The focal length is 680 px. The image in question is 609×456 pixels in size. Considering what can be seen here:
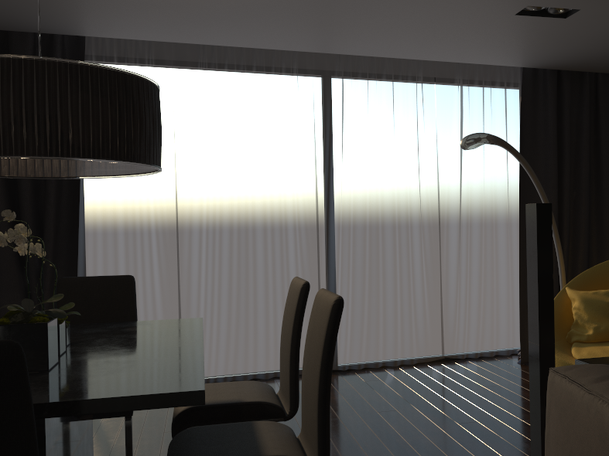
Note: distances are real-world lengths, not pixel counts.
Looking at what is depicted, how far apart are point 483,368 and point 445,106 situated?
2274 millimetres

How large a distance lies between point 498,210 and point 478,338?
1170 millimetres

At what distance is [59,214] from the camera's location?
5.00 metres

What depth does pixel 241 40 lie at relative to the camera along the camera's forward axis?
4798 mm

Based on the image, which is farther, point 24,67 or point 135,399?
point 24,67

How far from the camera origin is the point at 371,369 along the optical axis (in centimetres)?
566

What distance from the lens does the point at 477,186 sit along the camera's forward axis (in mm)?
5927

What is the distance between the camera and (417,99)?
229 inches

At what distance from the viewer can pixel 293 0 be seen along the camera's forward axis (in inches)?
155

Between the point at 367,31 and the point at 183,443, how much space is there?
3121 mm

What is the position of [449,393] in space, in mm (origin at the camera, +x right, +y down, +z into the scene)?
(1024, 1174, 4743)

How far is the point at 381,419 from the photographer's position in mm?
4173

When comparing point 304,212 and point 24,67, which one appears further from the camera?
point 304,212

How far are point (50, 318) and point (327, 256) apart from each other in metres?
3.51

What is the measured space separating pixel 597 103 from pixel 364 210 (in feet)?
7.68

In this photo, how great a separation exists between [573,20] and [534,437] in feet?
9.12

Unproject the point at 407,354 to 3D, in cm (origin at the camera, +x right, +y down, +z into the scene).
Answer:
(88, 108, 576)

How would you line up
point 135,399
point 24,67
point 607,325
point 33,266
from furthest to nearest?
1. point 33,266
2. point 607,325
3. point 24,67
4. point 135,399

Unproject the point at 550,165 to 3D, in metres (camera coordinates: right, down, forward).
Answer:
(2.11, -0.54, 5.66)

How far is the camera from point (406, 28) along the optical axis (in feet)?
14.6

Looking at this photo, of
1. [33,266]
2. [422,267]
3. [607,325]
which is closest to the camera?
[607,325]

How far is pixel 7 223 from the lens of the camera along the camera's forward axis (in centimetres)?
489

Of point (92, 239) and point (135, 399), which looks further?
point (92, 239)
